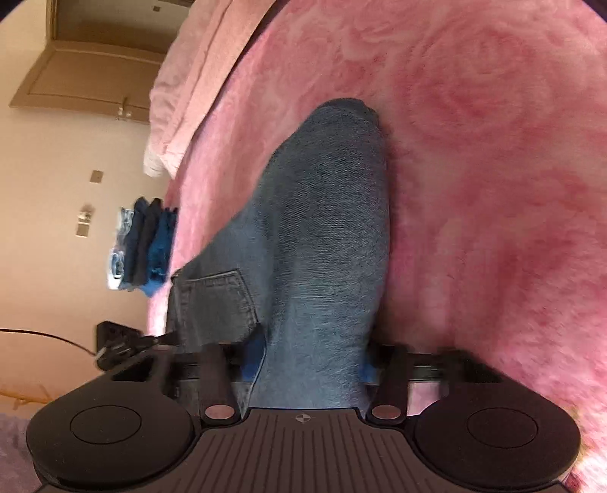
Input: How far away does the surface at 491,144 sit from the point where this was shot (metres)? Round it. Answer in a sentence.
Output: It's 0.1 meters away.
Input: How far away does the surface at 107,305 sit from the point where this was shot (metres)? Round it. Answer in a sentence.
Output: It's 1.6 meters away.
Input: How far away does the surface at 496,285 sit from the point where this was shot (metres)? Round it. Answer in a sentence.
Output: It's 0.1 meters away.
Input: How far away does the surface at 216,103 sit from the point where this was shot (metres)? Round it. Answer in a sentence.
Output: It's 0.5 meters away.
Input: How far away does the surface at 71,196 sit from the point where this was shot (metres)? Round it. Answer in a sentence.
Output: It's 1.4 meters away.
